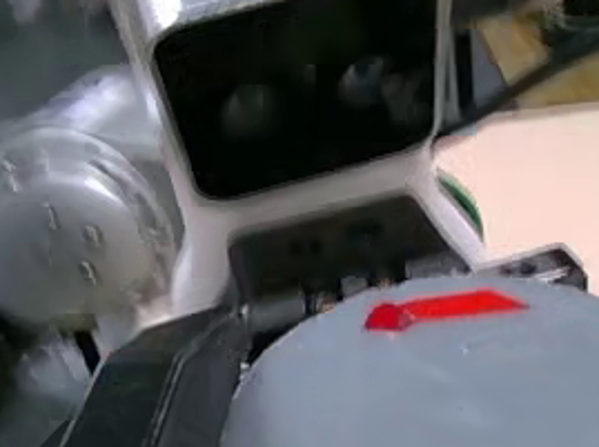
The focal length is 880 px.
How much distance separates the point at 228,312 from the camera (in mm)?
96

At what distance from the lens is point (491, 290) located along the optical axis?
9.8 centimetres

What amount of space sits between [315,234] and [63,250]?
0.102 m

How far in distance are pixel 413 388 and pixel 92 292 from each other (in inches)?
6.77

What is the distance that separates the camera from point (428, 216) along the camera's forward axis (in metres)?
0.155

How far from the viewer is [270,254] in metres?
0.152

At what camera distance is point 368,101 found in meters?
0.141

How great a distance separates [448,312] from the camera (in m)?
0.094

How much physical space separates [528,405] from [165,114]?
0.240 ft

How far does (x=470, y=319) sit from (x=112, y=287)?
0.162 metres

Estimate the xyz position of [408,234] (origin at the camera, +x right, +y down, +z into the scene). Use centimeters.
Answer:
(1.9, 0.2, 15.2)

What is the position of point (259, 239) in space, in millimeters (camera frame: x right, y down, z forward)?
(-6, 3, 156)

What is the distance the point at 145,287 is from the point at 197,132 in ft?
0.365

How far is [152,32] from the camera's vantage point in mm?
119

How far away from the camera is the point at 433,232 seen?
15.1cm

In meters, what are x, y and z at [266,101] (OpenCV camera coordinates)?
(-0.004, -0.018, 0.135)

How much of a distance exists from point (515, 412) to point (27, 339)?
23.7 cm

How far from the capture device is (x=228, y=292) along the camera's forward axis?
0.516 feet
